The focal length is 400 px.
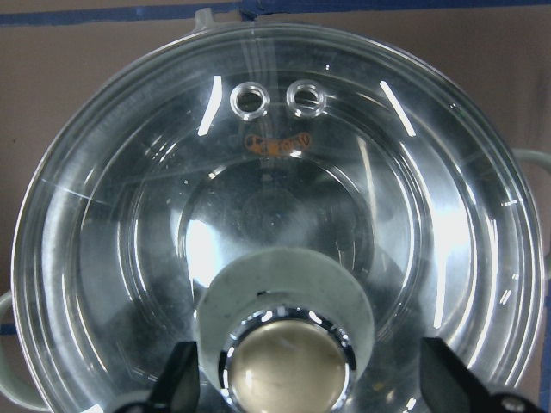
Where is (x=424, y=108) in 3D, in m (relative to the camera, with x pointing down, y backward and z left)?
(-0.045, -0.184, -0.068)

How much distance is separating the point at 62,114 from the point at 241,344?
0.26 meters

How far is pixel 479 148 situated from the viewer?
0.18 metres

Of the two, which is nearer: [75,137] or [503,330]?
[75,137]

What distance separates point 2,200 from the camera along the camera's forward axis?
0.31 metres

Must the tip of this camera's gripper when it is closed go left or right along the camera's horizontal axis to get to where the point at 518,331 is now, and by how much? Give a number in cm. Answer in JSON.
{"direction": "right", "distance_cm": 10.5}

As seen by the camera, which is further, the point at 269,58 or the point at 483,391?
the point at 269,58

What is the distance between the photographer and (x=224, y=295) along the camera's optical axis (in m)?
0.15

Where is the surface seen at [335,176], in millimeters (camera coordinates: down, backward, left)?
(-20, -268, -39)

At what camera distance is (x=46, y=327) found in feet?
0.62

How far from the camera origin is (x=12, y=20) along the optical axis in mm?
289

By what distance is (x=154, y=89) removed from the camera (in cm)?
17.8

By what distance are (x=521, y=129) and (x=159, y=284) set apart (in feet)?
0.95

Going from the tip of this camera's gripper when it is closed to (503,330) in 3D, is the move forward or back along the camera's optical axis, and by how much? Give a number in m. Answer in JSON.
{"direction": "forward", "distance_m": 0.037}

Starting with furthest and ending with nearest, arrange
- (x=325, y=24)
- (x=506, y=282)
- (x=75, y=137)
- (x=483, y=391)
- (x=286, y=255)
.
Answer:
(x=325, y=24) > (x=506, y=282) > (x=75, y=137) > (x=286, y=255) > (x=483, y=391)

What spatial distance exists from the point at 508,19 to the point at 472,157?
0.18 m

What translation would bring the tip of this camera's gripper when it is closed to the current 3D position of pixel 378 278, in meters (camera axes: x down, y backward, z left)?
(-0.008, -0.117, -0.058)

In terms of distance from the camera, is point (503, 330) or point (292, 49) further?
point (503, 330)

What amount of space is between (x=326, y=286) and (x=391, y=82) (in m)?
0.10

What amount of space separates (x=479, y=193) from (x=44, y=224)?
20.3 centimetres

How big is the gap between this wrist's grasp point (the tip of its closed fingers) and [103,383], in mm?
113

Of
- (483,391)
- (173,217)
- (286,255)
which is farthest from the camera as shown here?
(173,217)

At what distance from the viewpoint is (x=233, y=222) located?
0.28 metres

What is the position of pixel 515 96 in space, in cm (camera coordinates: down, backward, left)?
(-8.3, -30.3, -18.1)

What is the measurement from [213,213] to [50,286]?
0.11 meters

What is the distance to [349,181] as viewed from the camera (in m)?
0.27

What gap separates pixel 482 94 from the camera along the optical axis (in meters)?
0.30
